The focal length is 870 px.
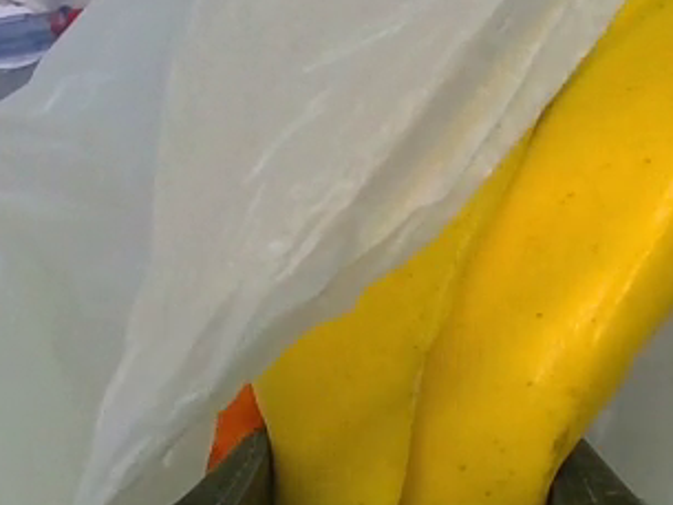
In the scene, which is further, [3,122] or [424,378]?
[3,122]

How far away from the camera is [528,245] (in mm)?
121

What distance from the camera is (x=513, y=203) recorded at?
12.4 cm

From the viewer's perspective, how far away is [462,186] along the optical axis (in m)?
0.121

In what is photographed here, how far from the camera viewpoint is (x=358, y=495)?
0.123 m

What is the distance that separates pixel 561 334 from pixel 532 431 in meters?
0.014

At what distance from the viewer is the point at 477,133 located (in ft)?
0.392

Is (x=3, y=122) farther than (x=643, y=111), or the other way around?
(x=3, y=122)

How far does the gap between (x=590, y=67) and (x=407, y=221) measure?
37mm

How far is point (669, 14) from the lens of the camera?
12.6 cm

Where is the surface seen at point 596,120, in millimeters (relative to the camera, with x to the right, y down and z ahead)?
(37, -19, 122)

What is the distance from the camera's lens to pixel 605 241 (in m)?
0.115

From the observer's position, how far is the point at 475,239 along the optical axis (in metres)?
0.126

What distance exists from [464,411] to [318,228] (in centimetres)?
3.2

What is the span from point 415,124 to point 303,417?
0.047m

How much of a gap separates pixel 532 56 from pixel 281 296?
4.7 centimetres

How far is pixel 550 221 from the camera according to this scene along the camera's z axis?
12.0 cm

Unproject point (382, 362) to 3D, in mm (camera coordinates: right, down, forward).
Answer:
(7, 16, 126)

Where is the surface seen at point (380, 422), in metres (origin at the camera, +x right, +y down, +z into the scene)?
(0.007, 0.025, 0.125)
